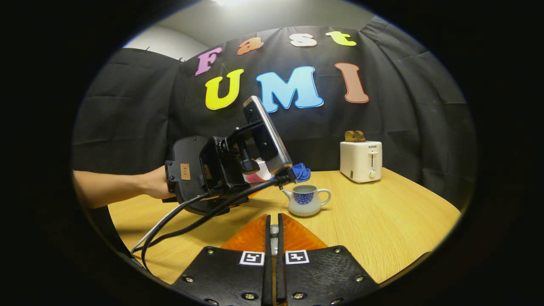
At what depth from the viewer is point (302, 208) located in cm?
26.8

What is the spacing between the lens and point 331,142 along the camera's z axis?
628 millimetres

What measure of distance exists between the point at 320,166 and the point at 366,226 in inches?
19.22

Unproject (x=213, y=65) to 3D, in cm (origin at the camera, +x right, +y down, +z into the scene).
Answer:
(-45.3, -77.7, 72.4)

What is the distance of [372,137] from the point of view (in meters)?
0.58

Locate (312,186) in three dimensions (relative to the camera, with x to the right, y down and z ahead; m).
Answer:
(0.094, 0.083, 0.310)

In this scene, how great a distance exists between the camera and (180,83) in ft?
2.39

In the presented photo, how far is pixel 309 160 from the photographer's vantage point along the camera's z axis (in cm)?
66.7

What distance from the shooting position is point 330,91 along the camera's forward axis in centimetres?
58.7

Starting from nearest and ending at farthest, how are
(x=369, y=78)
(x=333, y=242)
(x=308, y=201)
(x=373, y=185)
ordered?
(x=333, y=242), (x=308, y=201), (x=373, y=185), (x=369, y=78)

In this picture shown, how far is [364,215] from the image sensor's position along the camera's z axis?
0.733 feet

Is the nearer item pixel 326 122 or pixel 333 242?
pixel 333 242

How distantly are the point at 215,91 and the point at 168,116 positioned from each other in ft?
1.41

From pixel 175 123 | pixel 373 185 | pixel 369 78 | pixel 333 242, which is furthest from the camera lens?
pixel 175 123

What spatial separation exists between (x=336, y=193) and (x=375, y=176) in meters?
0.18

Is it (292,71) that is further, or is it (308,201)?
(292,71)

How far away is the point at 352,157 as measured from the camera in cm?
43.2

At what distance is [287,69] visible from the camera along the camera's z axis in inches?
24.39

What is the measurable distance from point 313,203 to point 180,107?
3.381 feet

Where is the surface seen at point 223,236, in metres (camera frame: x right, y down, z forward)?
(-0.098, 0.178, 0.208)

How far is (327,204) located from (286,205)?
0.11m

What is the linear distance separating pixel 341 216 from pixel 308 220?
73mm
